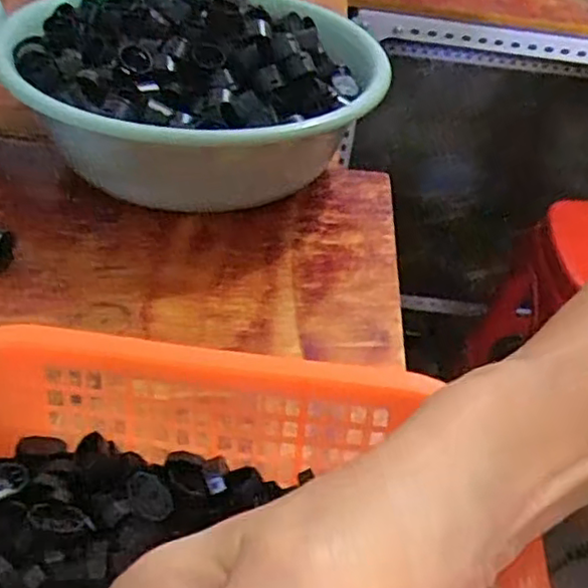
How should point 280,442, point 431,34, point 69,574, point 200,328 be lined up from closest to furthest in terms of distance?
point 69,574 → point 280,442 → point 200,328 → point 431,34

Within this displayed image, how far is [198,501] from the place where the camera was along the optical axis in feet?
0.956

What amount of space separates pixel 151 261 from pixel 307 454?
0.220m

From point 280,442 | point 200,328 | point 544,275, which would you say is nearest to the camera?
point 280,442

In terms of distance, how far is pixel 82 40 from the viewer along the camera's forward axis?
510 millimetres

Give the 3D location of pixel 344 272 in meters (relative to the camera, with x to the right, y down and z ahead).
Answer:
(0.036, -0.015, 0.481)

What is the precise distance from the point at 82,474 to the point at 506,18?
3.119 feet

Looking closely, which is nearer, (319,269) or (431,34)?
(319,269)

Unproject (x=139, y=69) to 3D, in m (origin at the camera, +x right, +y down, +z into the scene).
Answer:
(-0.114, -0.165, 0.493)

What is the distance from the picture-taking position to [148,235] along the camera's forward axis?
494 mm

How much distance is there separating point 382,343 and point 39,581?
243mm

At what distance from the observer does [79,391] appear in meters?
0.298

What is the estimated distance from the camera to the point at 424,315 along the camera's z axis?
1.302 metres

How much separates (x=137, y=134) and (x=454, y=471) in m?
0.322

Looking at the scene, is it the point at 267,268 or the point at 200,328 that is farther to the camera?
the point at 267,268

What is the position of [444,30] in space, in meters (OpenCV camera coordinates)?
(0.219, -0.382, 0.968)

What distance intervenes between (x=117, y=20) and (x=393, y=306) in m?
0.307

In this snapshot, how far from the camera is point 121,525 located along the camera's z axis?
282mm

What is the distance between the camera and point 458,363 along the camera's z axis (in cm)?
132.6

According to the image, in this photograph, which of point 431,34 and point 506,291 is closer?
point 431,34

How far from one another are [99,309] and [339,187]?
23.2cm

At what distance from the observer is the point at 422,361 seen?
4.338 feet

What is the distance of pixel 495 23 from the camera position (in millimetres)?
990
